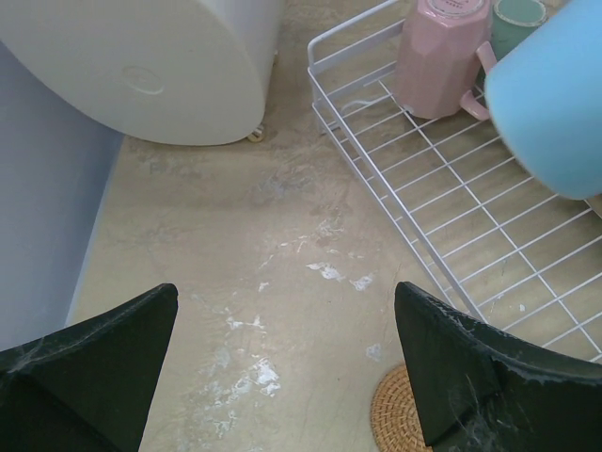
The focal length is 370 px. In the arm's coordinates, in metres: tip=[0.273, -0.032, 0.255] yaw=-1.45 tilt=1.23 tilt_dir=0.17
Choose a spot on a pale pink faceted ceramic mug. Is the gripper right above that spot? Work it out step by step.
Pale pink faceted ceramic mug: pixel (446, 35)
Spot straight below the gripper: (327, 346)
Error right in the picture ≈ 0.117 m
Error up in the picture ≈ 0.230 m
Picture right, in the arm's axes = (cos(yaw), sin(yaw)) = (cos(-1.45), sin(-1.45)) = (0.121, -0.993)
Picture up, in the arm's axes = (-sin(yaw), cos(yaw)) = (0.993, 0.121)
Move = error right * picture right + error up * picture up = 0.117 * (0.121, -0.993) + 0.230 * (0.993, 0.121) = (0.243, -0.088) m
New position = tip + move = (0.273, -0.032) + (0.243, -0.088) = (0.516, -0.120) m
Distance to move = sqrt(0.243^2 + (-0.088)^2) = 0.258 m
Lined up (within 0.02 m)? 0.258 >= 0.02, so no
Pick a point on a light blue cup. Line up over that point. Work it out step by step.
Light blue cup: pixel (544, 88)
Spot straight below the gripper: (327, 346)
Error right in the picture ≈ 0.108 m
Error up in the picture ≈ 0.073 m
Picture right, in the arm's axes = (cos(yaw), sin(yaw)) = (cos(-1.45), sin(-1.45)) = (0.121, -0.993)
Picture up, in the arm's axes = (-sin(yaw), cos(yaw)) = (0.993, 0.121)
Move = error right * picture right + error up * picture up = 0.108 * (0.121, -0.993) + 0.073 * (0.993, 0.121) = (0.086, -0.098) m
New position = tip + move = (0.273, -0.032) + (0.086, -0.098) = (0.359, -0.130) m
Distance to move = sqrt(0.086^2 + (-0.098)^2) = 0.130 m
Lined up to begin with (within 0.02 m)? 0.130 >= 0.02, so no
